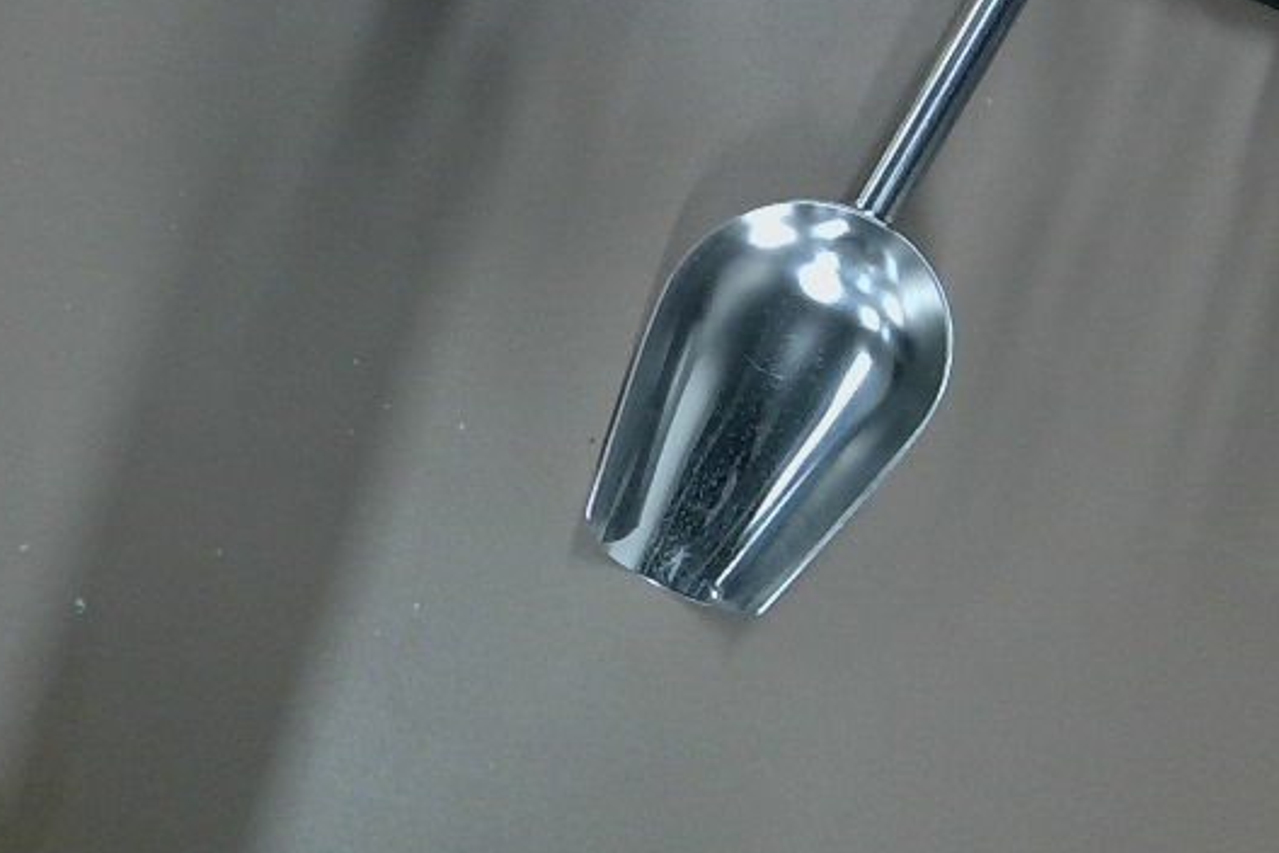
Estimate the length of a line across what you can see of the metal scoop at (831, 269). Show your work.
Actual span ~ 8.0 cm
Edges: (759, 210), (948, 365)
Span in pixels = sqrt((948 - 759)**2 + (365 - 210)**2) = 244 px
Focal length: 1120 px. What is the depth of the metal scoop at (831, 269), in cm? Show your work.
Depth = focal length * actual span / span in pixels = 1120 * 8.0 / 244 = 36.7 cm
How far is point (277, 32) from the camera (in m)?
0.39
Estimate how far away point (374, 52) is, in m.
0.39
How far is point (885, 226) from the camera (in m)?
0.36
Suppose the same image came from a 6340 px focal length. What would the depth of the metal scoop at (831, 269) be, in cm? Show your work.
Depth = focal length * actual span / span in pixels = 6340 * 8.0 / 244 = 207.9 cm
